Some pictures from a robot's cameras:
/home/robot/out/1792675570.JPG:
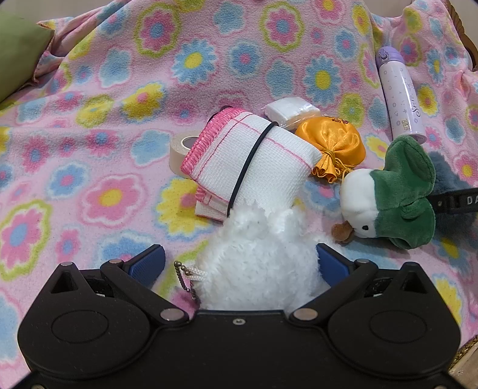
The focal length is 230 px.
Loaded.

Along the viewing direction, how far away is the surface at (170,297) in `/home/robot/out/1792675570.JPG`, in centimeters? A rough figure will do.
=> approx. 12 centimetres
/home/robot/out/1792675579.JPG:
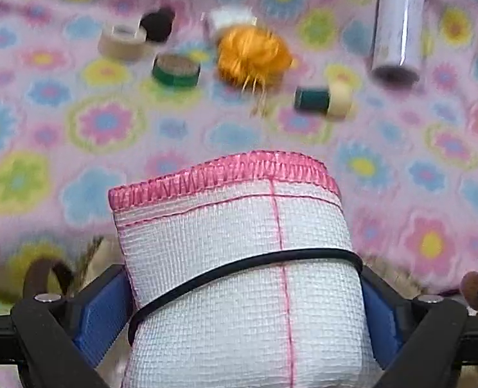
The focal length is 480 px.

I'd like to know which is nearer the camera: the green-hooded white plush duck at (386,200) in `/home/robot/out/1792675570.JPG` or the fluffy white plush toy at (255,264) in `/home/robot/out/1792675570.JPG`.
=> the fluffy white plush toy
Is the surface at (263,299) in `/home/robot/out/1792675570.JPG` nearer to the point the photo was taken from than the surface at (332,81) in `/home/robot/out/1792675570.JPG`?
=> yes
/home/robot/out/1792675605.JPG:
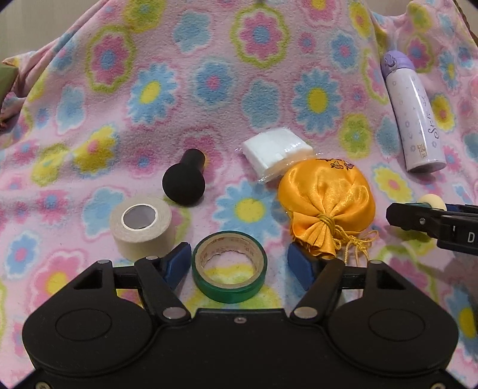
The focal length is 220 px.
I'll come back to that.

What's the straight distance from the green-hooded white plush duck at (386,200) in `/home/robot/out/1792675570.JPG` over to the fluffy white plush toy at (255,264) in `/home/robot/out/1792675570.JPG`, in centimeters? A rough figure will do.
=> approx. 10 centimetres
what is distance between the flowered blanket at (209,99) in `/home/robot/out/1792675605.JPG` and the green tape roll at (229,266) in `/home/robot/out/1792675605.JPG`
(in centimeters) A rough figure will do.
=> approx. 16 centimetres
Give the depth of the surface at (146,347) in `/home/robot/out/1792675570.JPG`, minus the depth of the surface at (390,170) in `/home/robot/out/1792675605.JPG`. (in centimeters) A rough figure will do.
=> -19 centimetres
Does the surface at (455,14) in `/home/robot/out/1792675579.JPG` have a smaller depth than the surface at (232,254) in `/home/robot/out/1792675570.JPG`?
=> no
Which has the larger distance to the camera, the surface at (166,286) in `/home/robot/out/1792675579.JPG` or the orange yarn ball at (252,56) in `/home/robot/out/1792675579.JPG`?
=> the orange yarn ball at (252,56) in `/home/robot/out/1792675579.JPG`
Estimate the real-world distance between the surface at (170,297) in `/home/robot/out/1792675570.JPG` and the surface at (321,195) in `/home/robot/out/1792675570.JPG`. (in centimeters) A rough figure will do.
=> approx. 15 centimetres
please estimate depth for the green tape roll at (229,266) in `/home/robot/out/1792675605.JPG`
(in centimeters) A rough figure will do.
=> approx. 15 centimetres
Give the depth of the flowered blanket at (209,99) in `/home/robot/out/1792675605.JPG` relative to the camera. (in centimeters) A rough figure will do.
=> approx. 21 centimetres
